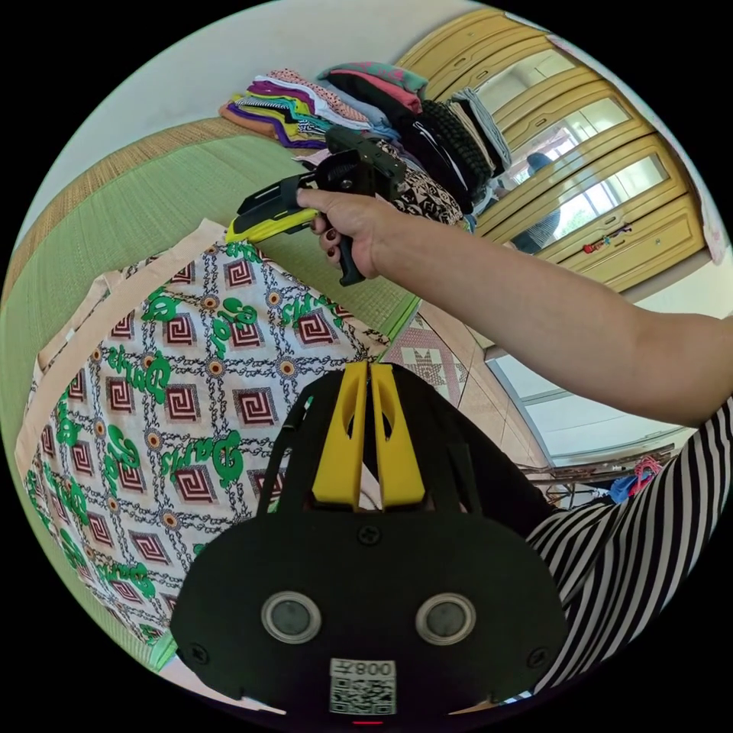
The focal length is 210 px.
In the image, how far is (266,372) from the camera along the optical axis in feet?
1.173

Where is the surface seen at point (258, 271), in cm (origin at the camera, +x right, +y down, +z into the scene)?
(-25.8, -23.5, 41.2)

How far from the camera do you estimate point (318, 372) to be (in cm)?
40.2

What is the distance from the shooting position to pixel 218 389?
302mm

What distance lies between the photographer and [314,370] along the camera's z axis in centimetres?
40.1

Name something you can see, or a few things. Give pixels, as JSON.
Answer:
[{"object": "yellow-green patterned cotton t-shirt", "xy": [160, 398]}]

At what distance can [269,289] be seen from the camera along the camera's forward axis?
41.4 centimetres

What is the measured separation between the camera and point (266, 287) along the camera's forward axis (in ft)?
1.361

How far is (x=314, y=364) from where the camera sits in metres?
0.405

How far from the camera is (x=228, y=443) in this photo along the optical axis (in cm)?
28.3

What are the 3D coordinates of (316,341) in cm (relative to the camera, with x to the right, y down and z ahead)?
(-11.3, -6.8, 42.2)
